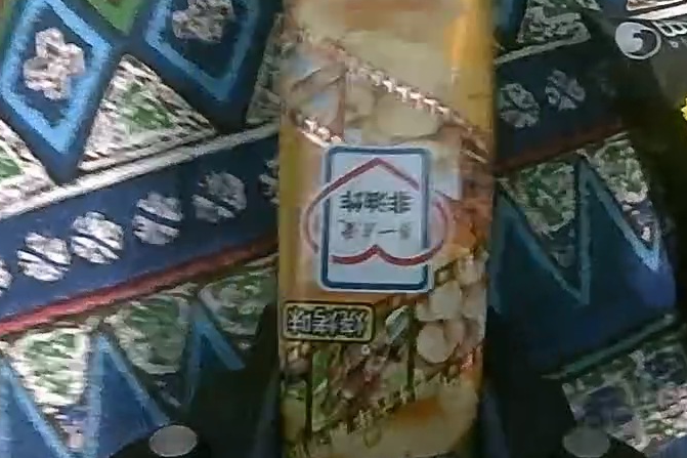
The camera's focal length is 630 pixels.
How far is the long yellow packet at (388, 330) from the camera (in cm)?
9.6
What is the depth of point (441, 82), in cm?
9.5
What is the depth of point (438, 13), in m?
0.096
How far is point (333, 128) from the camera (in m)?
0.094
